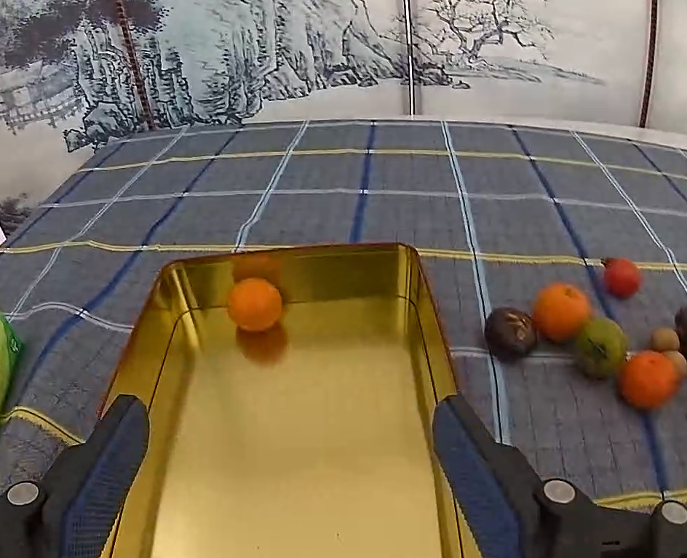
> Need the farther of the gold tin at (x=295, y=444) and the painted wall at (x=295, y=7) from the camera.
the painted wall
> From the camera's point of view, which is nearer: pixel (x=284, y=390) or pixel (x=114, y=253)?
pixel (x=284, y=390)
> Which sits closer to the camera, pixel (x=402, y=279) or pixel (x=332, y=151), in this frame?
pixel (x=402, y=279)
> At what distance from the camera does pixel (x=71, y=121) appear, in m?
0.735 m
> nearer the camera? pixel (x=82, y=318) or pixel (x=82, y=460)
pixel (x=82, y=460)
> Using depth, how far is the painted wall at (x=295, y=7) from pixel (x=71, y=121), in m?
0.490 m
